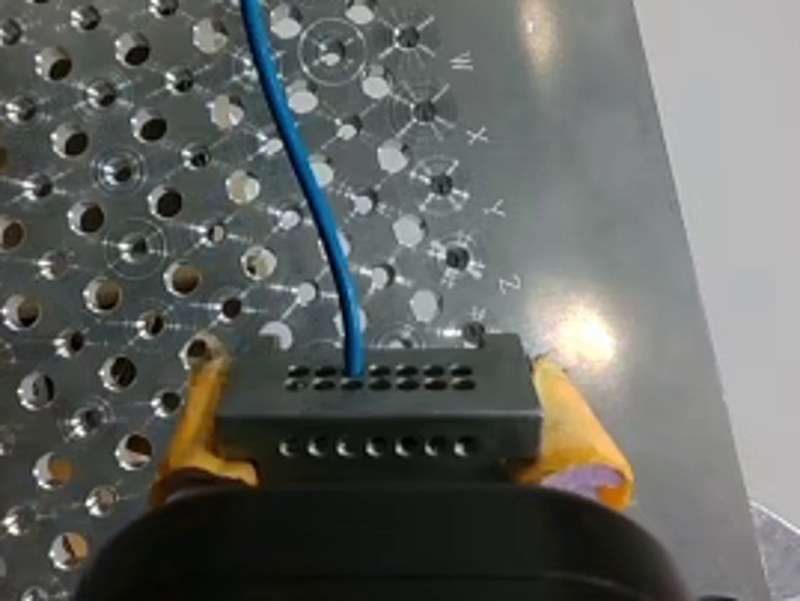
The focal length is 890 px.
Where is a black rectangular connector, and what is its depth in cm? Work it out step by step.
Location: (435, 418)
Opposite edges: (217, 432), (537, 402)
Size in the image = √((537 - 217)² + (432 - 402)²) = 321 px
Actual size ≈ 4.0 cm
Depth = focal length · actual size / size in the image = 890 · 4.0 / 321 = 11.1 cm
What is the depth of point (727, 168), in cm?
24.6
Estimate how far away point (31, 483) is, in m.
0.221
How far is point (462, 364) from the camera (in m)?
0.120
